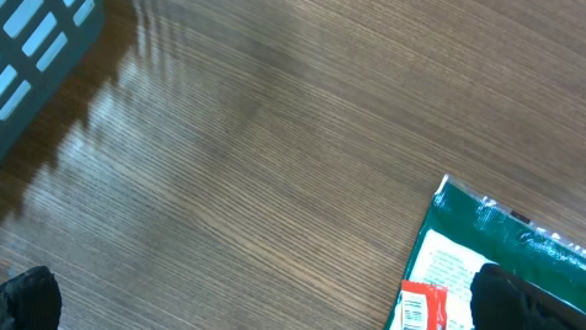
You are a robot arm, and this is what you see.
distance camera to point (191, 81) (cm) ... 29.9
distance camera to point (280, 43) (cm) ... 31.8
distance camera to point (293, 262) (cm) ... 28.1
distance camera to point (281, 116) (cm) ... 30.4
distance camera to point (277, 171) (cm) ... 29.4
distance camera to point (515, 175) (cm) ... 32.4
